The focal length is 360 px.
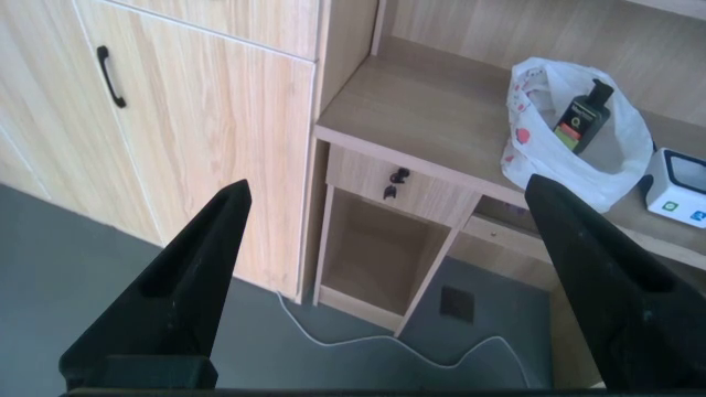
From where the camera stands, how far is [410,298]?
0.893 metres

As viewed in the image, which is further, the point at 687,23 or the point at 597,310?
the point at 687,23

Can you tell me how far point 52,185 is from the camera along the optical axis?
94.8 centimetres

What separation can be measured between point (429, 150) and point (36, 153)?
3.016ft

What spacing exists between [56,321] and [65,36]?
667mm

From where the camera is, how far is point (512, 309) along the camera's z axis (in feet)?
3.529

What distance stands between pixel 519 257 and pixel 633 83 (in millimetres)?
533

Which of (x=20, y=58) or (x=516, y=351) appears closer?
(x=20, y=58)

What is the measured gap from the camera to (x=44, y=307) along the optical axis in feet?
2.939

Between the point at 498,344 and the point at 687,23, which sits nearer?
the point at 687,23

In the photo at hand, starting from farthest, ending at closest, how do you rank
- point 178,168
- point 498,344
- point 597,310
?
point 498,344 → point 178,168 → point 597,310

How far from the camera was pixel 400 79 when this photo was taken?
70.0cm

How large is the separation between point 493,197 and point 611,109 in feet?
0.815

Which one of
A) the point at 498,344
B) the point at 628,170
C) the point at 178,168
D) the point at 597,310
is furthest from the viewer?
the point at 498,344

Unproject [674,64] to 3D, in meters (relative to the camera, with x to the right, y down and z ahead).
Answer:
(0.628, -0.275, 0.701)

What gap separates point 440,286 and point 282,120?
739 millimetres

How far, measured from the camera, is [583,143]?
0.605 metres

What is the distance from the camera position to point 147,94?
0.625m

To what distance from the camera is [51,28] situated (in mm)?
594

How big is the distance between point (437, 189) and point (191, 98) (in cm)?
43.2

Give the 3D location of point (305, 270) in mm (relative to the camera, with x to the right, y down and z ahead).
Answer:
(-108, 155, 877)

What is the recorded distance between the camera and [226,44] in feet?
1.706

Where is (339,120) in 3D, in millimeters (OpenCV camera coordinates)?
(-17, -137, 586)
